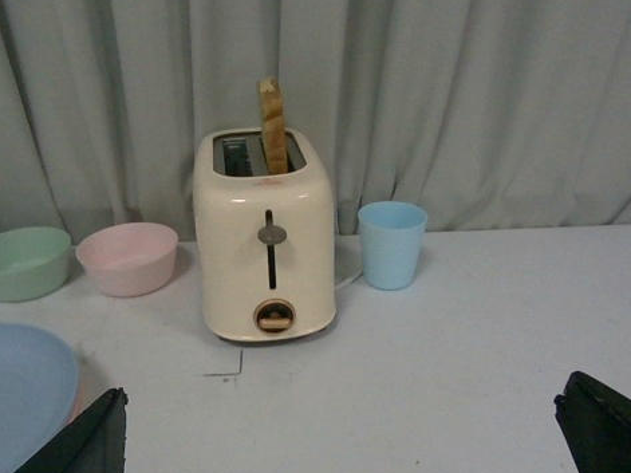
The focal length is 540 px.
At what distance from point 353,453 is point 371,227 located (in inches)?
10.17

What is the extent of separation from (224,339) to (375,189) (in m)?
0.287

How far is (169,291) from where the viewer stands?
2.025ft

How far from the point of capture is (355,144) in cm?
66.8

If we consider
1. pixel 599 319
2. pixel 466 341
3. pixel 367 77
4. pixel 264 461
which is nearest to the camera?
pixel 264 461

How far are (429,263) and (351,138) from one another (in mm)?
184

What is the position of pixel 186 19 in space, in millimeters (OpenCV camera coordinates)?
(-139, -233, 579)

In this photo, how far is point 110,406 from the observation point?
87 millimetres

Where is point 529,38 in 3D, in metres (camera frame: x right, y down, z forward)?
(0.238, -0.221, 0.626)

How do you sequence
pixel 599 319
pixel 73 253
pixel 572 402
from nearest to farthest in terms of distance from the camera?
pixel 572 402 → pixel 599 319 → pixel 73 253

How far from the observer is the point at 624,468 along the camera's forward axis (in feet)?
0.277

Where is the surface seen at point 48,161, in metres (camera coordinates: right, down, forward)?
(-0.328, -0.093, 0.641)

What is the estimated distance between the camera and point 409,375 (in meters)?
0.489

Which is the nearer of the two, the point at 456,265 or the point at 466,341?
the point at 466,341

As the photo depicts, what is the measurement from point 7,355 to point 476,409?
431mm

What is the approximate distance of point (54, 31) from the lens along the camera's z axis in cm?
56.9

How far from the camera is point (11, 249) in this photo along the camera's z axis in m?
0.649

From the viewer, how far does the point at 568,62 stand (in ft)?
2.105

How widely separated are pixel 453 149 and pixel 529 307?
0.216 meters

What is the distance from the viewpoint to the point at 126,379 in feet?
1.561

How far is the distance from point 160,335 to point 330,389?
190mm

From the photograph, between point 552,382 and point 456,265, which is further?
point 456,265

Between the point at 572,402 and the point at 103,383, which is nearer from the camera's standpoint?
the point at 572,402
